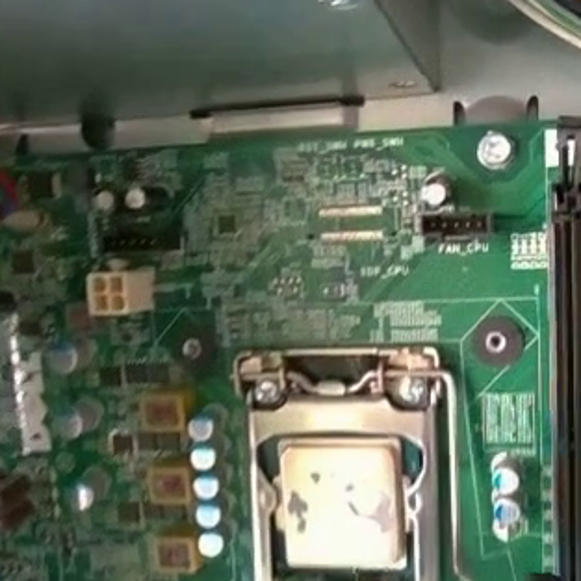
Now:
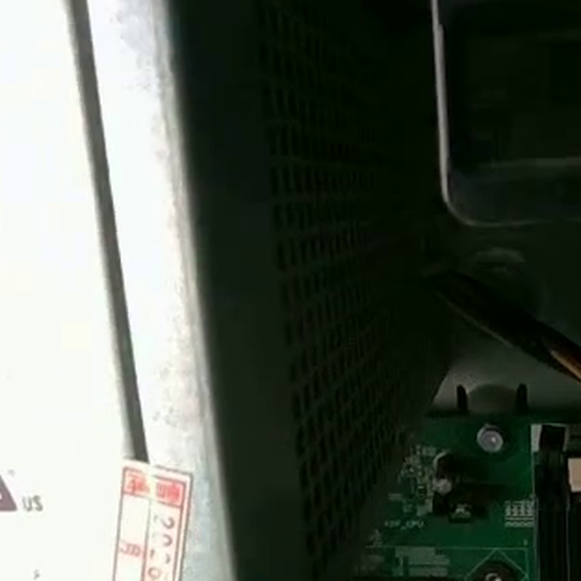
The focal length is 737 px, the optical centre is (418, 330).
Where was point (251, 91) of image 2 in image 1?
out of view
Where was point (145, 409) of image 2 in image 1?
out of view
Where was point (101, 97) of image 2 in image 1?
out of view
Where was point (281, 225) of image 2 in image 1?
out of view
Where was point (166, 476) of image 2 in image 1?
out of view
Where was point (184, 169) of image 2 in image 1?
out of view
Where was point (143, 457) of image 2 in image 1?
out of view
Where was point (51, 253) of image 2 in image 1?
out of view
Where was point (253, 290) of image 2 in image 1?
out of view
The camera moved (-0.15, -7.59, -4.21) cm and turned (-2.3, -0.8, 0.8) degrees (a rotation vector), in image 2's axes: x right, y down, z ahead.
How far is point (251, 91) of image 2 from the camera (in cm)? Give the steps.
Same point in image 1: out of view, so can't triangulate
Estimated depth ≈ 7.1 cm
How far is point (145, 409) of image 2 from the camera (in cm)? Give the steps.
Same point in image 1: out of view, so can't triangulate
Estimated depth ≈ 6.2 cm
